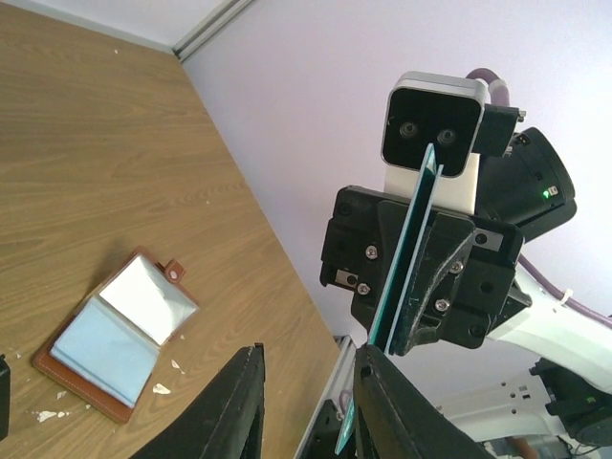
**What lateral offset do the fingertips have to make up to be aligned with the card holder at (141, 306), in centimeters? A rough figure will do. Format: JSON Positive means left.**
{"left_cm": 18}

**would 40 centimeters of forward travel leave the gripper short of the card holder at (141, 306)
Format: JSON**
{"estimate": false}

